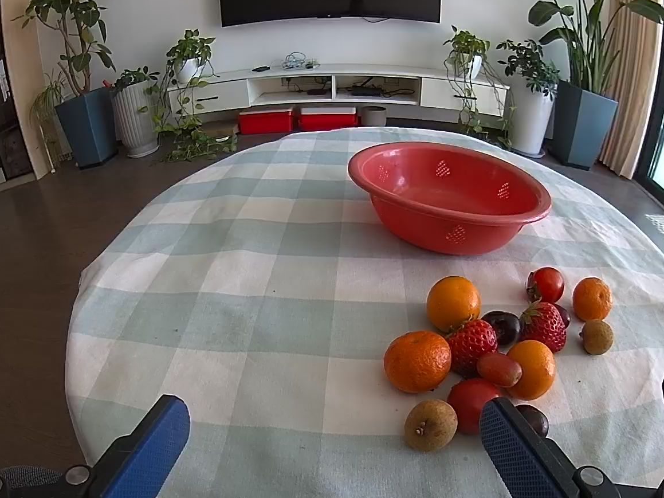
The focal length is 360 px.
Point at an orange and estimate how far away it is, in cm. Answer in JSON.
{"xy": [419, 360], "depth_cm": 19.9}
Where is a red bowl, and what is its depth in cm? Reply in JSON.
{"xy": [447, 199], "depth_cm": 39.3}
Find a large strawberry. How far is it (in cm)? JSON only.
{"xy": [543, 323], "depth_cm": 22.1}
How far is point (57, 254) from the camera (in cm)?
127.2
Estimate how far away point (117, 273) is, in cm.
31.5
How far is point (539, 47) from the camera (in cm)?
152.0
